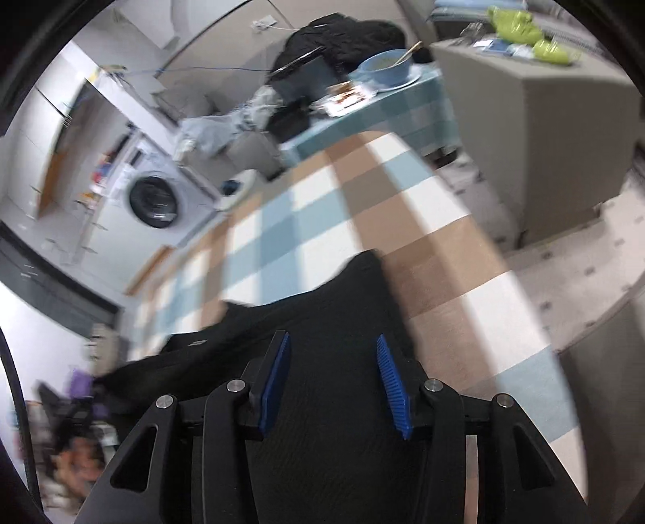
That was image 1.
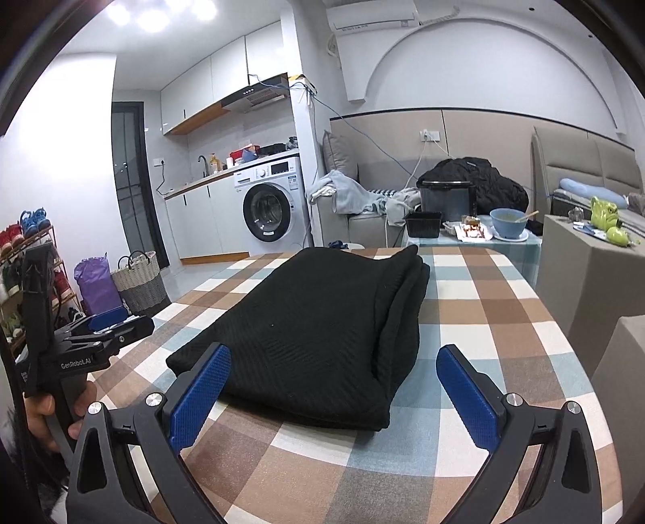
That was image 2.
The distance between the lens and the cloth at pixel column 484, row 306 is 290 mm.
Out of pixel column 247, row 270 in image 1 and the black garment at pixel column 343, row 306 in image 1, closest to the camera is the black garment at pixel column 343, row 306 in image 1.
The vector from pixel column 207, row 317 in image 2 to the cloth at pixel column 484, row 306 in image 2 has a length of 453 mm.
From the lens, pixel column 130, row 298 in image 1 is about 2403 mm away.
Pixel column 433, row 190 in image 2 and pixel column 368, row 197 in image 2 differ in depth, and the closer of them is pixel column 433, row 190 in image 2.
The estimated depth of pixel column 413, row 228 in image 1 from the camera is 225 mm.
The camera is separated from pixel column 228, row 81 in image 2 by 1839 mm.
